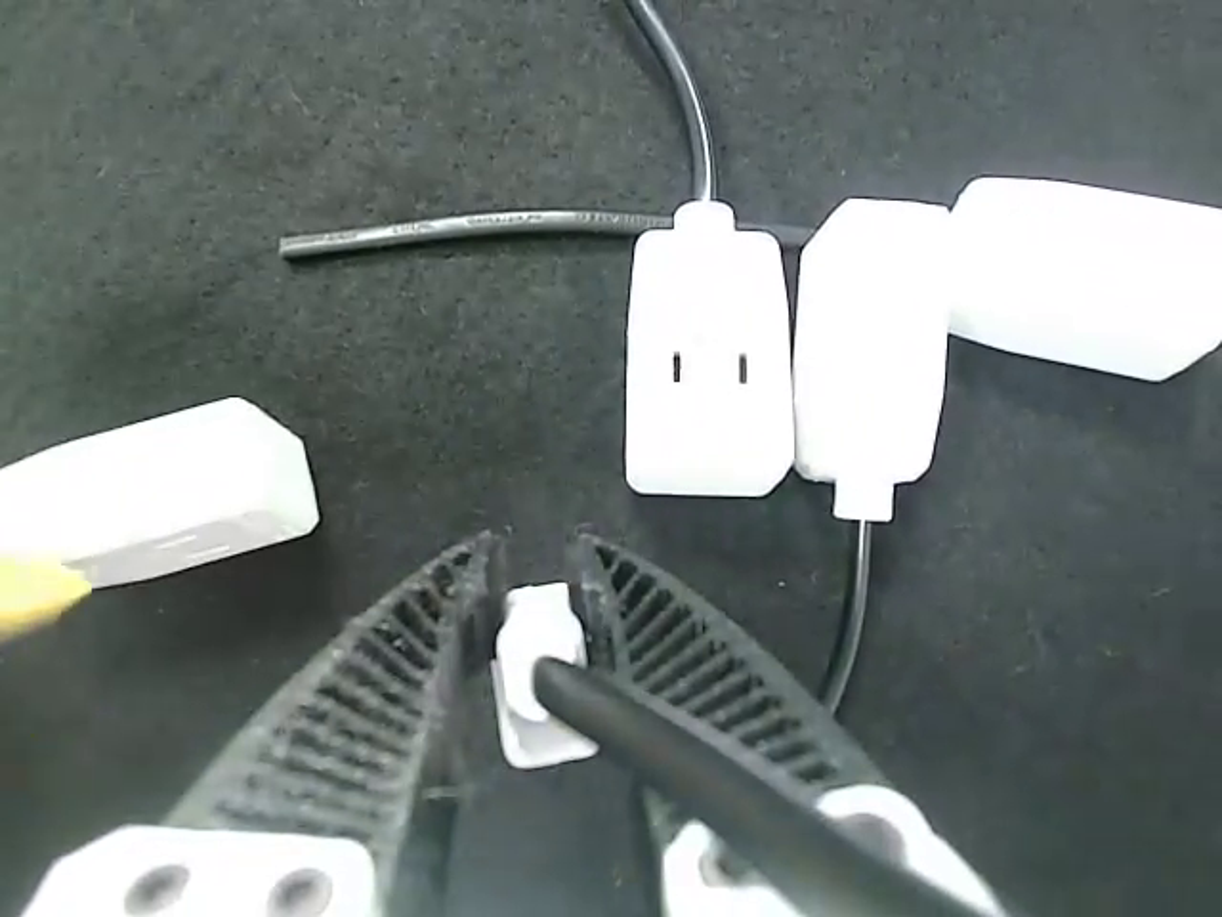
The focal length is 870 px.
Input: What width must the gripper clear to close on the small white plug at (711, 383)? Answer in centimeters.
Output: 2.9 centimeters
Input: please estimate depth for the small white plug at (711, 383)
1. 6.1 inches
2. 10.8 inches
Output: 1.
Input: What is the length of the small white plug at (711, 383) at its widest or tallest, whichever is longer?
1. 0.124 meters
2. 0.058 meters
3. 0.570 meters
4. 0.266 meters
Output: 2.
